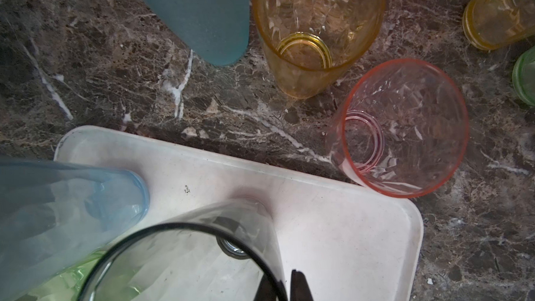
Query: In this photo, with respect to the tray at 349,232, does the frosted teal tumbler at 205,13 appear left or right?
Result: left
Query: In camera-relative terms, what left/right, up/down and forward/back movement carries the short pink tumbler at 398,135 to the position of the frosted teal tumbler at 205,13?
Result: left 178 mm, up 57 mm, back 95 mm
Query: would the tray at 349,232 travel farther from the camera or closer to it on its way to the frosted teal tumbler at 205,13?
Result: closer
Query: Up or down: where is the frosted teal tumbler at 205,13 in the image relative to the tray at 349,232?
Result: up
